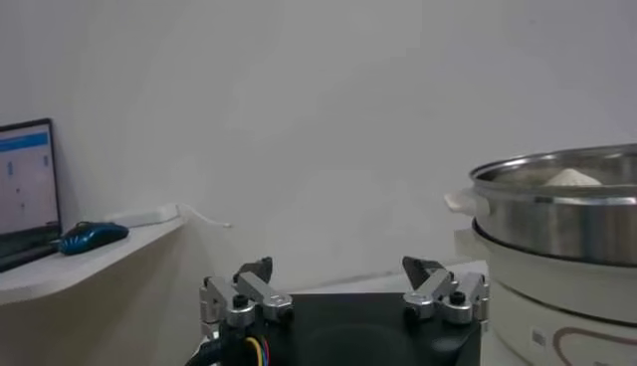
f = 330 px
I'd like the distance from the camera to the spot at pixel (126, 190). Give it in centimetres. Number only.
70.4
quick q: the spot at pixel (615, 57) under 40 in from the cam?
yes
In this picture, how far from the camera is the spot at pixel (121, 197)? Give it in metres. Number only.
0.706
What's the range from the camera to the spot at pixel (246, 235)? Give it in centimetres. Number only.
70.8
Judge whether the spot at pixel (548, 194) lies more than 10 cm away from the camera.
yes
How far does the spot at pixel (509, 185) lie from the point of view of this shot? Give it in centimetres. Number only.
34.2
